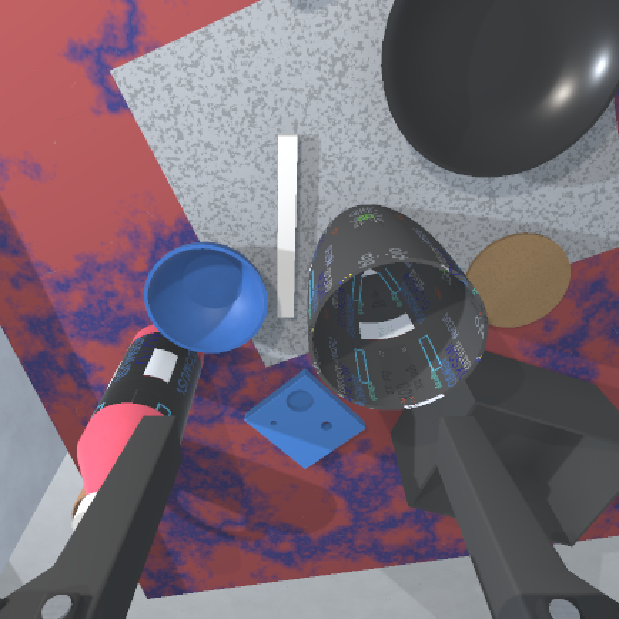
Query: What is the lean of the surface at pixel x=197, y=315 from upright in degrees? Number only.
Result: 44
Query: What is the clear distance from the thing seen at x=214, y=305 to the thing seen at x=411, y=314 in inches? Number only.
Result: 1.6
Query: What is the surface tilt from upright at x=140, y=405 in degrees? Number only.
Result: 0
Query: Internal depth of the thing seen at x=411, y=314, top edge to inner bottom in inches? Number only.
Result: 5.7
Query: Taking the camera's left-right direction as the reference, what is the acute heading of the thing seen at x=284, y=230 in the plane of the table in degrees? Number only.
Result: 88
